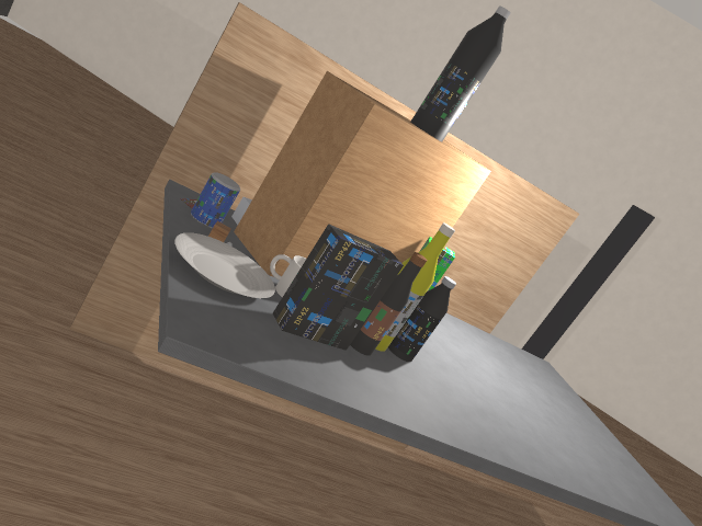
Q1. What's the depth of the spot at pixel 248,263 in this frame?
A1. 1.38 m

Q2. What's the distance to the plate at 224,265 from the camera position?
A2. 1.33 m

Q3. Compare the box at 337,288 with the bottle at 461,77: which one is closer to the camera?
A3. the box

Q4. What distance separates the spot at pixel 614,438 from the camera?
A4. 1.85 m

